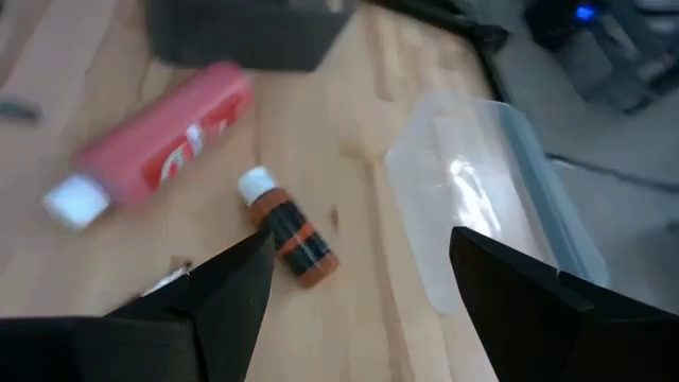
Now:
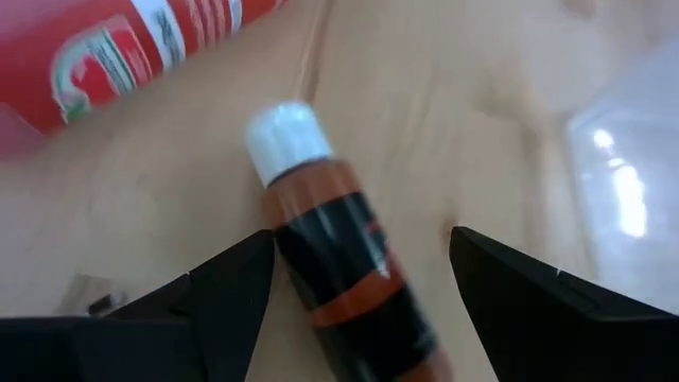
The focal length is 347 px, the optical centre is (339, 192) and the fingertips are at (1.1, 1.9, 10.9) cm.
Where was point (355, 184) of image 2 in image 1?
[292, 196]
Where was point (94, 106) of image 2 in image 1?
[169, 178]
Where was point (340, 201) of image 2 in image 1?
[284, 204]
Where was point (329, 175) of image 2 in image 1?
[277, 195]
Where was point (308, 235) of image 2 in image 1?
[272, 220]
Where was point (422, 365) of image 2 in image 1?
[324, 258]
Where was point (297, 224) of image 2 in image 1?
[268, 216]
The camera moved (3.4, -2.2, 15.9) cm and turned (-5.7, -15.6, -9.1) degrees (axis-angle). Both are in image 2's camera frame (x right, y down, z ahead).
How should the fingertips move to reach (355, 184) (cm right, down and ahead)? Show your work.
Same point in image 1: (292, 196)
Lens distortion: small
Without the rotation = (292, 196) rotated by (5.7, 15.6, 9.1) degrees = (389, 161)
Shift in x = 389 - 355 = 34 px
Pixels from centre = 389 - 339 = 50 px
Depth = (focal length × move right - pixels from centre × move ahead) / shift = (347 × 3.4 - 50 × 15.9) / 34 = (1179.8 - 795) / 34 = 384.8 / 34 = 11.3 cm
Right of the camera = (x - centre x) × depth / focal length = (355 - 339) × 11.3 / 347 = 0.5 cm
Down from the camera = (y - centre y) × depth / focal length = (184 - 192) × 11.3 / 347 = -0.3 cm
From the fingertips = (right, down, depth) - fingertips = (0.5, -0.3, 11.3) - (1.1, 1.9, 10.9) = (-0.6, -2.2, 0.4) cm
Would closing now pinch that exact spot? no
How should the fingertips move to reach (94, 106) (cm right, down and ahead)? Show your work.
Same point in image 1: (169, 178)
Lens distortion: small
Without the rotation = (169, 178) rotated by (5.7, 15.6, 9.1) degrees = (280, 128)
Shift in x = 280 - 94 = 186 px
Pixels from centre = 280 - 339 = -59 px
Depth = (focal length × move right - pixels from centre × move ahead) / shift = (347 × 3.4 - (-59) × 15.9) / 186 = (1179.8 - (-938.1)) / 186 = 2117.9 / 186 = 11.4 cm
Right of the camera = (x - centre x) × depth / focal length = (94 - 339) × 11.4 / 347 = -8.0 cm
Down from the camera = (y - centre y) × depth / focal length = (106 - 192) × 11.4 / 347 = -2.8 cm
From the fingertips = (right, down, depth) - fingertips = (-8.0, -2.8, 11.4) - (1.1, 1.9, 10.9) = (-9.1, -4.7, 0.5) cm
Would closing now pinch that exact spot? no
